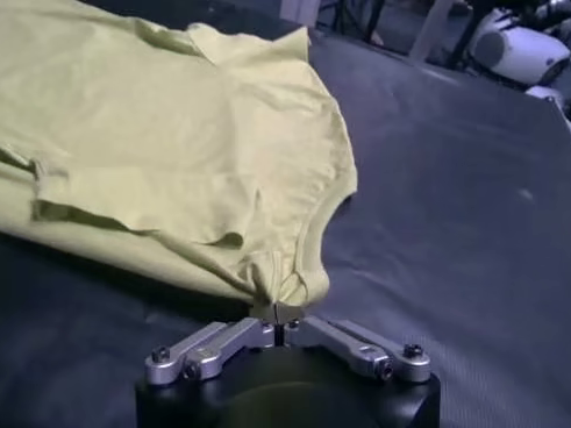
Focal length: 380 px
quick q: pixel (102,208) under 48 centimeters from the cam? Yep
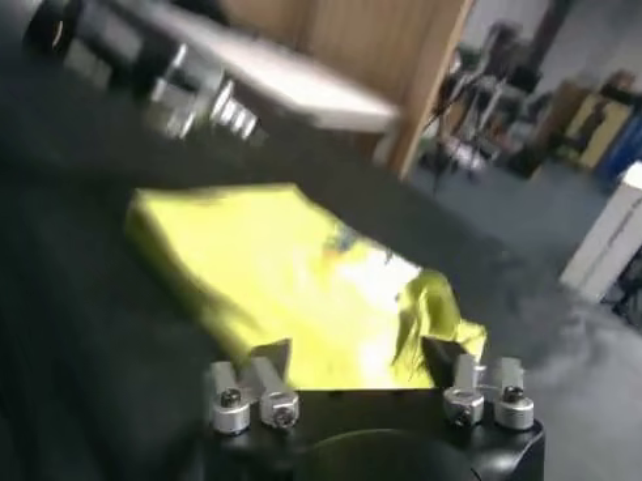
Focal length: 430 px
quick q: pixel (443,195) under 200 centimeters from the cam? Nope
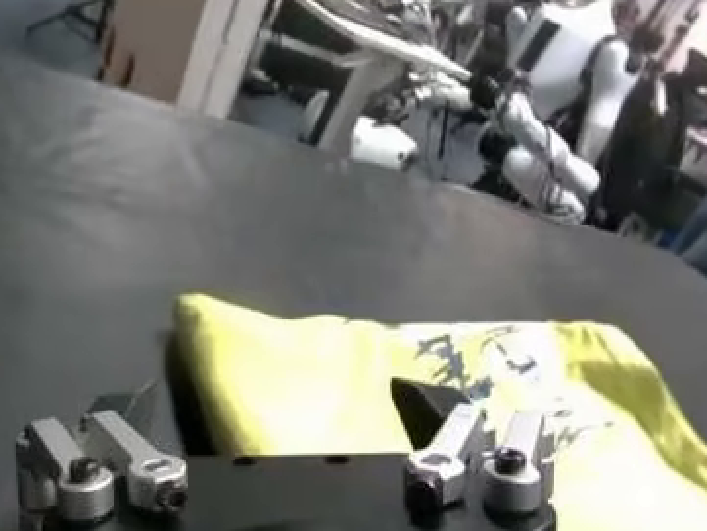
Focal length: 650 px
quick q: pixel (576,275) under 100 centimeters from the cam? Yep
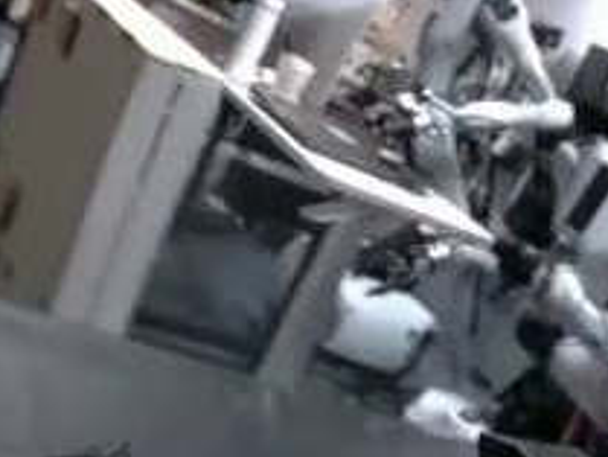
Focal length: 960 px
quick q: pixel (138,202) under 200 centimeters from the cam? Yep
